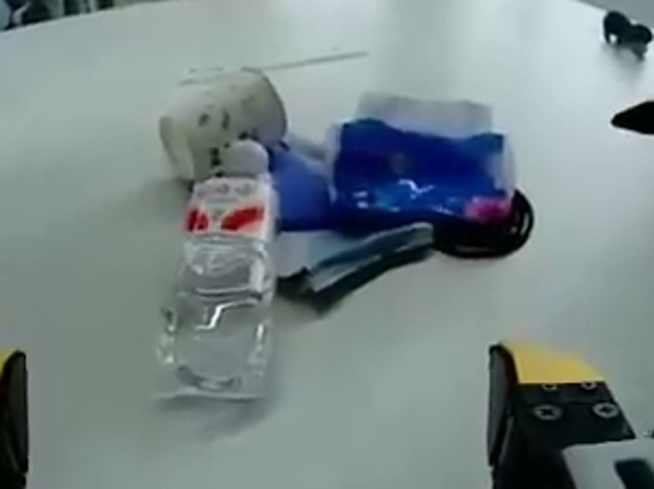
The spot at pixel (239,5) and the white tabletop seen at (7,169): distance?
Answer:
approx. 74.4 cm
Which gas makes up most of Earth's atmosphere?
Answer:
Nitrogen makes up most of Earth's atmosphere.
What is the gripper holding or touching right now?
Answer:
The gripper isn't holding or touching anything.
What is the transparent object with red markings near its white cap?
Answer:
It is a clear plastic bottle.
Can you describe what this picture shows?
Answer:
A small pile of everyday items, including a bottle, a cup and a blue package, sits on a white tabletop, with parts of a black and yellow gripper at the lower edges.
